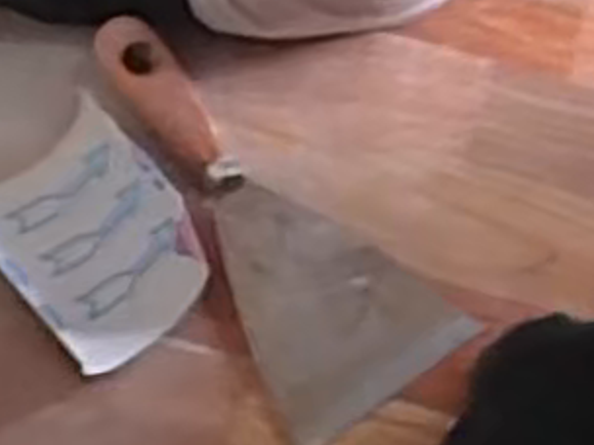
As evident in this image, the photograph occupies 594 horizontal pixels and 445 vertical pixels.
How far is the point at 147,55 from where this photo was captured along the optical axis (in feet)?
1.984

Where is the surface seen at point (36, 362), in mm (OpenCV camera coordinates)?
(-105, 56, 573)

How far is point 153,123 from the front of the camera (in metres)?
0.599

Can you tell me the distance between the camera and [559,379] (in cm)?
51.8

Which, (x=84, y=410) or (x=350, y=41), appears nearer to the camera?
(x=84, y=410)

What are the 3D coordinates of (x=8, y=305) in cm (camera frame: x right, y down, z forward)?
(-11.8, 3.4, 58.3)

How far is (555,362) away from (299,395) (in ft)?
0.339

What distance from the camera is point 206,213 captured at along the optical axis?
60.1 centimetres

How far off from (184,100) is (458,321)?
15.0 centimetres

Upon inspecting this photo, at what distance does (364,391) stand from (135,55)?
0.577 ft

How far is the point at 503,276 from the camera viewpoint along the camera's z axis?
0.580m

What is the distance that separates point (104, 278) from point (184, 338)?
0.043 metres

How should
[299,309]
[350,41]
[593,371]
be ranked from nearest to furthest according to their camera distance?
[593,371]
[299,309]
[350,41]

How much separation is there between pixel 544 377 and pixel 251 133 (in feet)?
0.565

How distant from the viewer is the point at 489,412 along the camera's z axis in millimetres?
523

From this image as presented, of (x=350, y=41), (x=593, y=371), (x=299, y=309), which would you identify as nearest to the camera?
(x=593, y=371)

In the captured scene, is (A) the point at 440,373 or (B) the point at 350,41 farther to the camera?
(B) the point at 350,41

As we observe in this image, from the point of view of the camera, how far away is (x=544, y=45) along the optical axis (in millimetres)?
634

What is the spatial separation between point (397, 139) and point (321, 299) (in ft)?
0.284

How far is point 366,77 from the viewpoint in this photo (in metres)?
0.626

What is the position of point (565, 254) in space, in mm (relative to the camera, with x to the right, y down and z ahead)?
(114, 14, 583)

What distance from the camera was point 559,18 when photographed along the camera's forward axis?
0.641 meters
